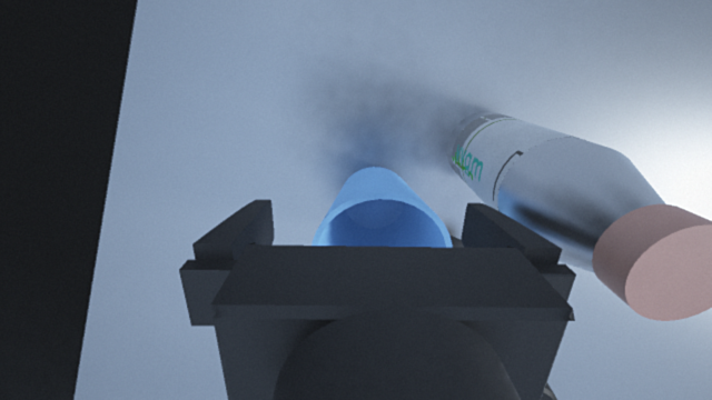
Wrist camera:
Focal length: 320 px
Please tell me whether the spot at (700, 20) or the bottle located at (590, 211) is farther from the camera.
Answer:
The spot at (700, 20), I'd say.
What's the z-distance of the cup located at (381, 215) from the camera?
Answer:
Looks like 23.7 centimetres.
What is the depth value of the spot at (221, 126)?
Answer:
The depth is 21.7 centimetres.
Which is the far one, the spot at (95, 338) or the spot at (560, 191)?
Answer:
The more distant is the spot at (95, 338).
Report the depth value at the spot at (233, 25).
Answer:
Roughly 19.4 centimetres from the viewpoint.
